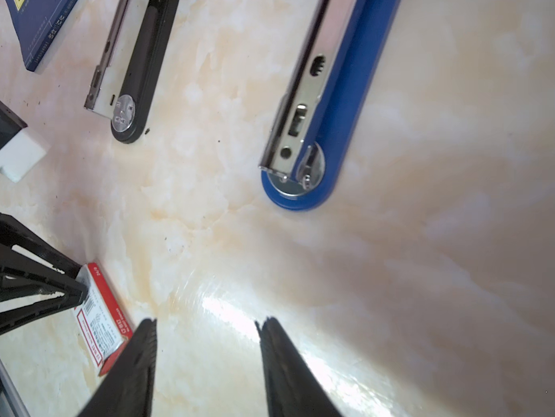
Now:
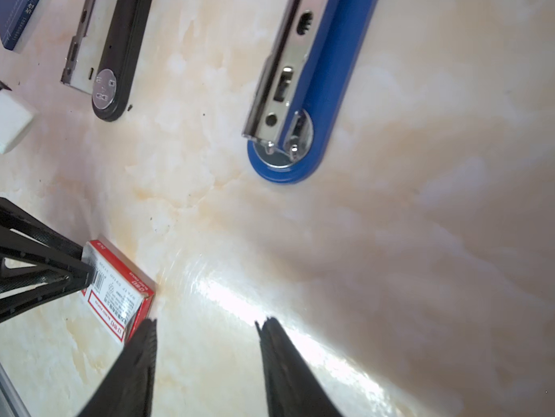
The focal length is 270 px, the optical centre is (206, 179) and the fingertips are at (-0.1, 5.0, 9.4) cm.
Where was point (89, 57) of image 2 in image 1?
[111, 84]
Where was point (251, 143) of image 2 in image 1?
[266, 172]
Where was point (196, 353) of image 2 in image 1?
[208, 373]
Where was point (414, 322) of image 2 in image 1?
[423, 348]
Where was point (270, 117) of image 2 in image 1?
[284, 150]
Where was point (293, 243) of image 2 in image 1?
[305, 268]
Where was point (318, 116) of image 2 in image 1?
[330, 150]
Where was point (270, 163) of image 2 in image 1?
[283, 191]
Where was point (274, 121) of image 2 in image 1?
[289, 154]
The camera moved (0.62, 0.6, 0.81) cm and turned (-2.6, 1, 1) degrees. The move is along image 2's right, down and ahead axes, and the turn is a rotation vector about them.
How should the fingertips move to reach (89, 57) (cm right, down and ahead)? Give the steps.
Match in image 1: (111, 84)
Lens distortion: small, but non-square pixels can throw off triangulation
Estimated depth ≈ 18.2 cm
Right of the camera ≈ -7.9 cm
Down from the camera ≈ -7.7 cm
From the fingertips = (right, down, depth) − fingertips = (-7.9, -7.7, 18.2) − (-0.1, 5.0, 9.4) = (-7.8, -12.7, 8.8) cm
Between the fingers? no
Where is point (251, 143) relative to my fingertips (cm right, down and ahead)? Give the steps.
Match in image 1: (266, 172)
Lens distortion: small, but non-square pixels can throw off triangulation
Estimated depth ≈ 13.6 cm
Right of the camera = (x − centre x) × depth ÷ focal length = (251 − 206) × 13.6 ÷ 270 = 2.3 cm
Down from the camera = (y − centre y) × depth ÷ focal length = (143 − 179) × 13.6 ÷ 270 = -1.8 cm
From the fingertips = (right, down, depth) − fingertips = (2.3, -1.8, 13.6) − (-0.1, 5.0, 9.4) = (2.4, -6.8, 4.2) cm
Between the fingers? no
